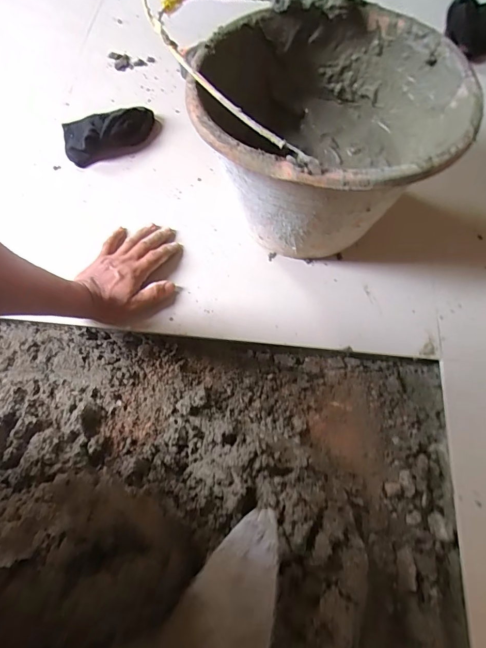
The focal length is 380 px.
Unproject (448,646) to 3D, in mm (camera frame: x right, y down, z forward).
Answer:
(191, 300, 370)

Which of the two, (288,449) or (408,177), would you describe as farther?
(288,449)

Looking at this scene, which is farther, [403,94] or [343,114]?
[343,114]

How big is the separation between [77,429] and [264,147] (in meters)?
0.371

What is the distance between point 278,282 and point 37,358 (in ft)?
1.083

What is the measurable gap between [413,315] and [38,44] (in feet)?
3.119

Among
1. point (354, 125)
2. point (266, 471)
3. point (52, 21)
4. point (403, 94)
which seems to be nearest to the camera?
point (266, 471)

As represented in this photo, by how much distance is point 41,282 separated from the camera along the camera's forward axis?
0.386 metres

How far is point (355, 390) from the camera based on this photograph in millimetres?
473

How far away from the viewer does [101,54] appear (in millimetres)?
696

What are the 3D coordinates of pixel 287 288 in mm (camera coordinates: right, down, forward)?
(59, -47, 502)

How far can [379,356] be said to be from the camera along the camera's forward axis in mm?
473

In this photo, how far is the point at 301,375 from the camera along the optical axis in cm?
48.2

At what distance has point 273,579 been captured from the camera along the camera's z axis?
1.016 ft

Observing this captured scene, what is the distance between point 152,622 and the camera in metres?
0.350

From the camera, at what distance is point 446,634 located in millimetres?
375

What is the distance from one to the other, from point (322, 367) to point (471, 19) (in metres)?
0.675

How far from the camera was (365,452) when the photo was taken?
45.1cm

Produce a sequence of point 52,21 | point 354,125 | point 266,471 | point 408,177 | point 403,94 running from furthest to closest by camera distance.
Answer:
point 52,21 → point 354,125 → point 403,94 → point 266,471 → point 408,177

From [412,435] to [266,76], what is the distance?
1.546 ft

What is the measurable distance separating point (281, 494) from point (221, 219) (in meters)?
0.365

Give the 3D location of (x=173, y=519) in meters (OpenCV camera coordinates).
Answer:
(-0.068, 0.190, 0.375)

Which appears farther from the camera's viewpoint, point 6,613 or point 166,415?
point 166,415
